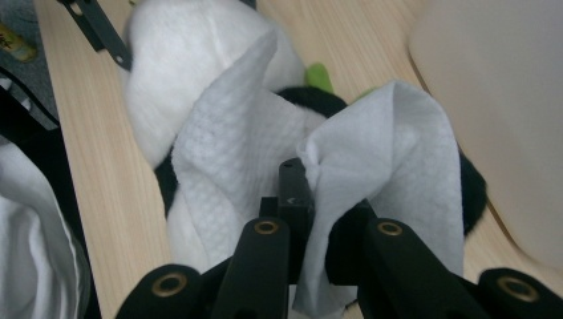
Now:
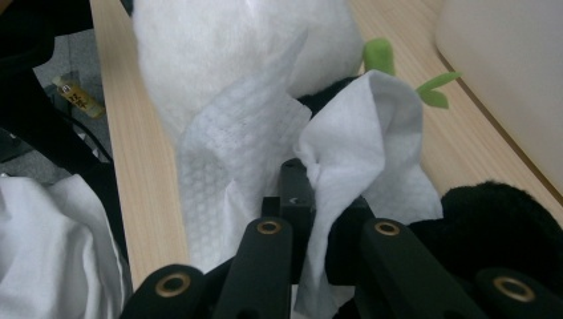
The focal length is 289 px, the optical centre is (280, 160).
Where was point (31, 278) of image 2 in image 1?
out of view
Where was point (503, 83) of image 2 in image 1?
[464, 101]
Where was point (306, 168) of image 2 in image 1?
moved
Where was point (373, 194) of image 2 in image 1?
hidden
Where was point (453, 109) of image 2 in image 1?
hidden
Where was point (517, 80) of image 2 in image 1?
[475, 102]
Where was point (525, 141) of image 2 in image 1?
[472, 155]
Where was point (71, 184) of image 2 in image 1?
[6, 156]
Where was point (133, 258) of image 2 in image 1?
[92, 249]
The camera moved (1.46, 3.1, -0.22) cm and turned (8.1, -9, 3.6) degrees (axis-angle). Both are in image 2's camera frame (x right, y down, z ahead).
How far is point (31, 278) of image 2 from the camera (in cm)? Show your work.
Same point in image 1: out of view, so can't triangulate
Estimated depth ≈ 26.7 cm
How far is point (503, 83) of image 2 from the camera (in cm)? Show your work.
Same point in image 1: (464, 101)
Lens distortion: small
With the camera's turn undone = (464, 101) rotated by (-8.1, 9, -3.6) degrees = (527, 124)
Parallax in y = 124 - 83 = 41 px
Pixels from centre = 124 - 160 = -36 px
Depth = (focal length × move down - pixels from centre × move ahead) / parallax = (289 × 3.1 - (-36) × (-0.22)) / 41 = (895.9 - 7.92) / 41 = 887.98 / 41 = 21.7 cm
